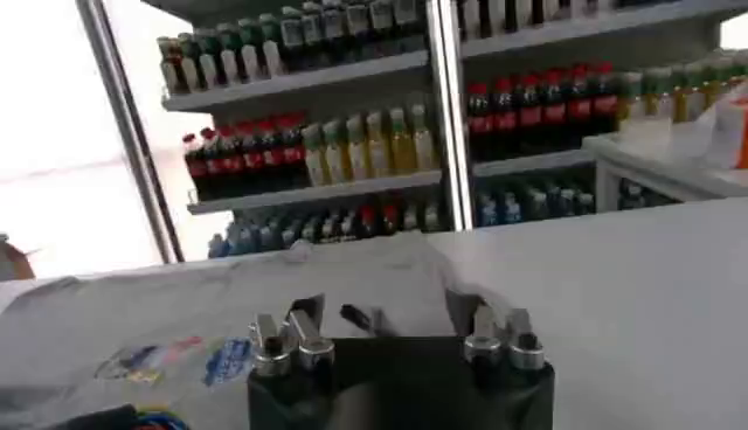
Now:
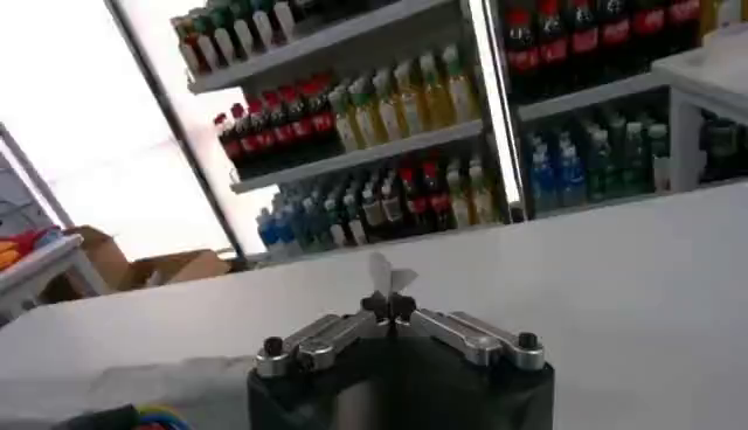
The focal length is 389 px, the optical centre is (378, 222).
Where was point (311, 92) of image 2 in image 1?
[285, 126]
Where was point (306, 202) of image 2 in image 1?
[264, 231]
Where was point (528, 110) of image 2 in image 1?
[482, 168]
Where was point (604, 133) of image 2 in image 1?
[544, 195]
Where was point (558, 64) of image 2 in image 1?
[508, 132]
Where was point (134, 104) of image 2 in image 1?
[91, 117]
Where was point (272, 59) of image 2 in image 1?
[253, 90]
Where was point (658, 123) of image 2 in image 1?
[586, 193]
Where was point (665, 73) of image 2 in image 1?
[593, 146]
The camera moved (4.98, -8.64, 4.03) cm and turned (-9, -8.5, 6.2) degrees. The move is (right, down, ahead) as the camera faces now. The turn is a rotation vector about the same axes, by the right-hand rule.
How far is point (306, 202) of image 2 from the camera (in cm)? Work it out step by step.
Match in image 1: (264, 231)
Lens distortion: small
Corrected for the turn = (264, 231) rotated by (9, 8.5, -6.2) degrees = (322, 179)
Parallax in y = 179 - 202 = -23 px
Pixels from centre = 179 - 222 = -43 px
Depth = (focal length · move down - pixels from centre · move ahead) / parallax = (389 · (-8.64) - (-43) · 4.03) / (-23) = (-3360.96 - (-173.29)) / (-23) = -3187.67 / (-23) = 138.6 cm
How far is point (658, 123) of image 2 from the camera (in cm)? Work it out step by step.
Match in image 1: (586, 193)
Lens distortion: small
Corrected for the turn = (586, 193) rotated by (9, 8.5, -6.2) degrees = (667, 95)
Parallax in y = 95 - 123 = -28 px
Pixels from centre = 95 - 222 = -127 px
Depth = (focal length · move down - pixels from centre · move ahead) / parallax = (389 · (-8.64) - (-127) · 4.03) / (-28) = (-3360.96 - (-511.81)) / (-28) = -2849.15 / (-28) = 101.8 cm
